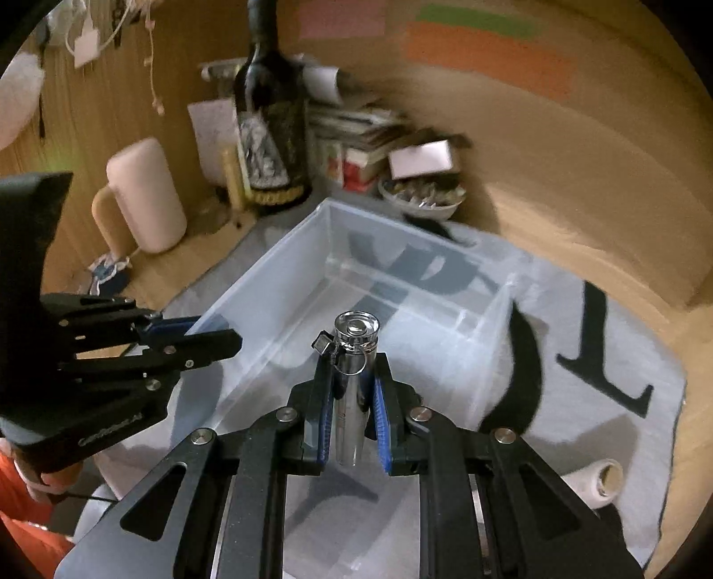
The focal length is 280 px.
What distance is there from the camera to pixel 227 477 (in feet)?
0.205

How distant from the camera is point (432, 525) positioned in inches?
1.55

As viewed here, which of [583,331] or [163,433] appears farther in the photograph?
[583,331]

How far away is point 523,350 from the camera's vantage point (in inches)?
8.34

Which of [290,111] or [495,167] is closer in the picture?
[290,111]

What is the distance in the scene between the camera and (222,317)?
0.158 metres

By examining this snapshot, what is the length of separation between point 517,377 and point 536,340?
5.1cm

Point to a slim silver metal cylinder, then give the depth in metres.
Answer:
(352, 379), 0.103 metres

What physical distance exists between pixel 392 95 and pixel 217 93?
0.871 feet

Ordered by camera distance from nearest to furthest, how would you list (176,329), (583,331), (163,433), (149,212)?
(176,329) → (163,433) → (583,331) → (149,212)

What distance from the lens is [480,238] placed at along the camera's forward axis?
0.986ft

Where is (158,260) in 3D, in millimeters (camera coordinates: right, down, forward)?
(-259, -48, 307)

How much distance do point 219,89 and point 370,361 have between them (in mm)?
447

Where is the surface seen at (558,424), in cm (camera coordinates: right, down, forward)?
(17.7, 10.9, 16.3)

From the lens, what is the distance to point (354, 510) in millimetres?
138

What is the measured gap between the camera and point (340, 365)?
103mm

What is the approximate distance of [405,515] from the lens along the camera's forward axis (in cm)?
13.4

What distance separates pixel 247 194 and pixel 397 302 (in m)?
0.262
